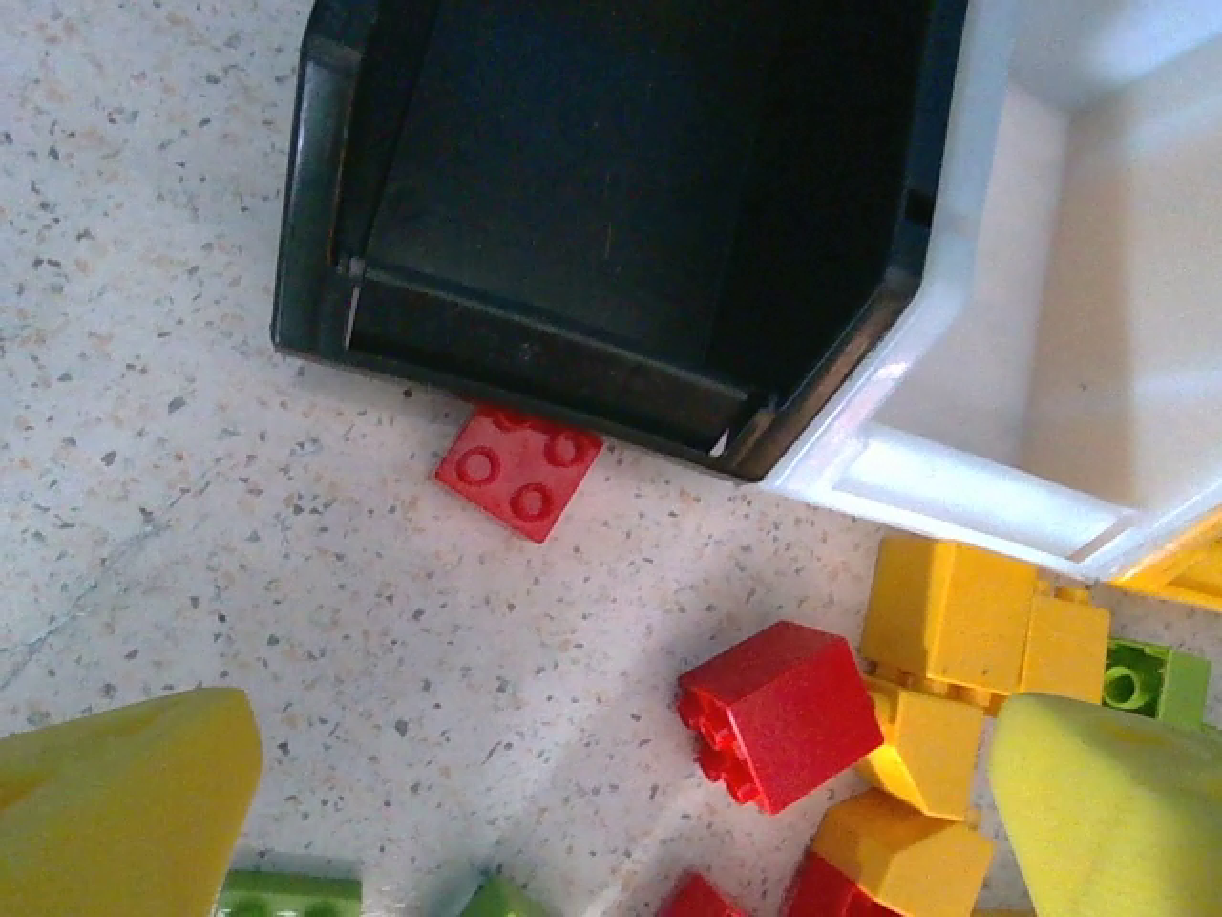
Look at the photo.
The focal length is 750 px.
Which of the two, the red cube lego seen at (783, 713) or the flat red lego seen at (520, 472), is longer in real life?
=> the red cube lego
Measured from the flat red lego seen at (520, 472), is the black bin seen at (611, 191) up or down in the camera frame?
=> up
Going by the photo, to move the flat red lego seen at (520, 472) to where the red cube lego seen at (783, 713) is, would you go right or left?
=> right
